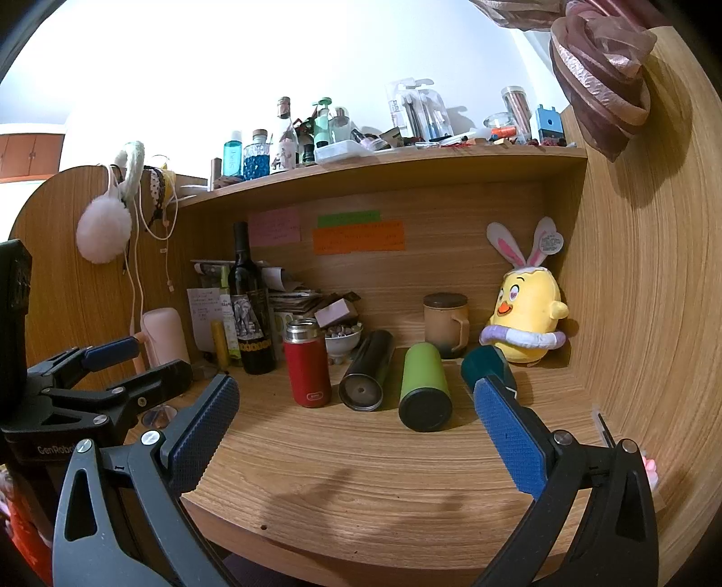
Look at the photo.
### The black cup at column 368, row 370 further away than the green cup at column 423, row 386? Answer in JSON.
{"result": true}

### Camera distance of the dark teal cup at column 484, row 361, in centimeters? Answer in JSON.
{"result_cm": 35.7}

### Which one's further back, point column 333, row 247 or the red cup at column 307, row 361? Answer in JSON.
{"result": "point column 333, row 247"}

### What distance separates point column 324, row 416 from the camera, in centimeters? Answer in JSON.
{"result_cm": 37.1}

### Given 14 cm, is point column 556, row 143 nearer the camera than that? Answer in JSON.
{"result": false}

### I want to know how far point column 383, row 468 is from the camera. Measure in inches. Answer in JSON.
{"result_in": 10.3}

